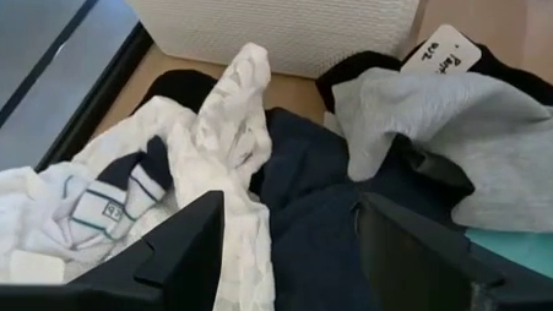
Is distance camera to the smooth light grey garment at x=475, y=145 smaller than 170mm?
No

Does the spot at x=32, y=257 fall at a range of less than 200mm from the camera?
No

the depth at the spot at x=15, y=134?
1534mm

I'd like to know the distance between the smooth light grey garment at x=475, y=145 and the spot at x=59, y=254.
250mm

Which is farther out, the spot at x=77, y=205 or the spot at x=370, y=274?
The spot at x=77, y=205

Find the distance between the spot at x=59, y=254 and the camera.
237mm

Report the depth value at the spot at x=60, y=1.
1941mm

